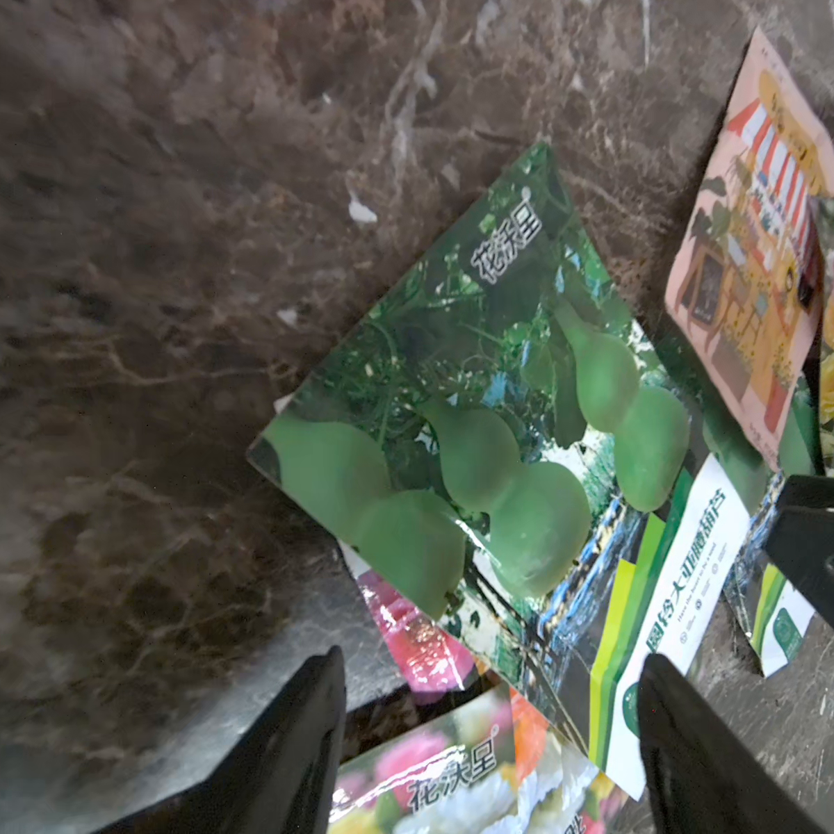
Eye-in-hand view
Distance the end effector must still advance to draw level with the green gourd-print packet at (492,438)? Still 54 mm.
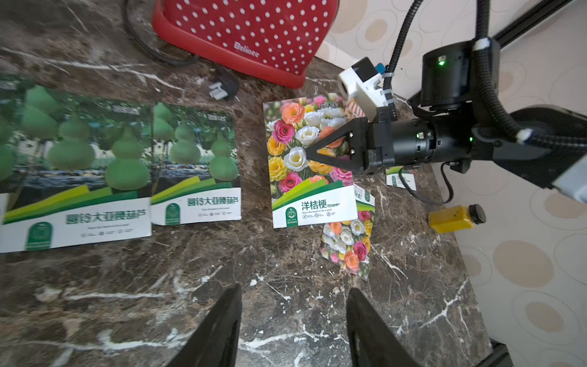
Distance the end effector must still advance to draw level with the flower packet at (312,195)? Still 186 mm.
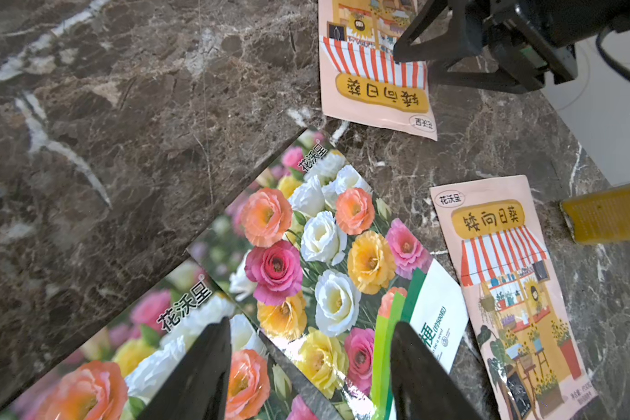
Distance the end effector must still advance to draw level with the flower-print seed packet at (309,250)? Still 86 mm.
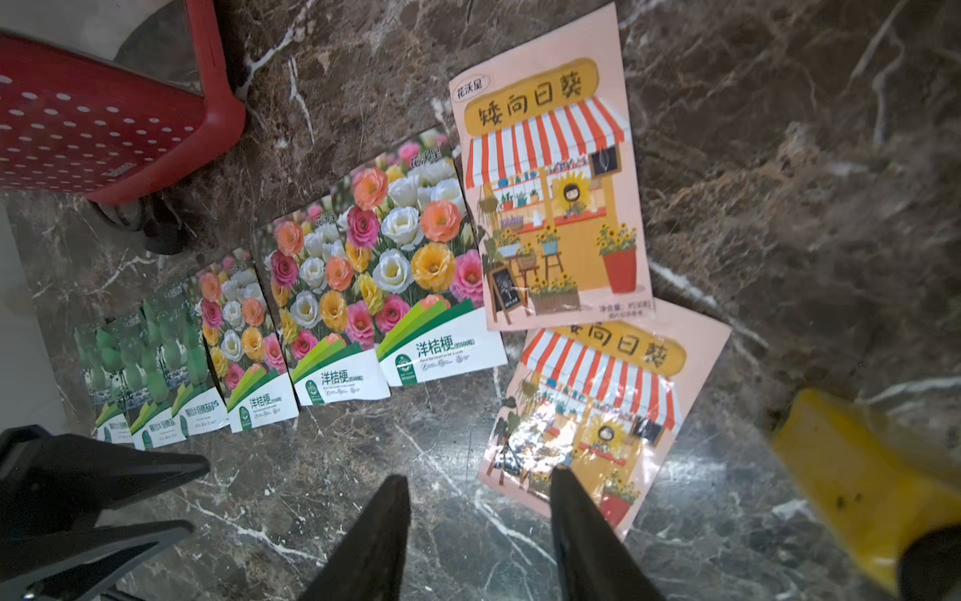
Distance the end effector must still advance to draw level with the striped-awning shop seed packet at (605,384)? Still 117 mm.
